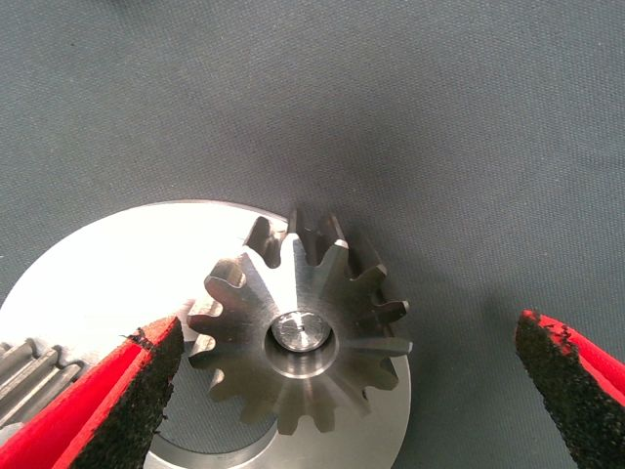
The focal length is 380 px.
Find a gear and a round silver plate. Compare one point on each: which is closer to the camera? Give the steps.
Gear: at (291, 324), depth ≈ 8.8 cm
Round silver plate: at (129, 269), depth ≈ 11.1 cm
Compare the depths: 8.8 < 11.1
Answer: gear
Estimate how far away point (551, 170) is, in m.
0.115
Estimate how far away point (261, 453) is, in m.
0.129
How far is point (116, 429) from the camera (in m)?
0.066
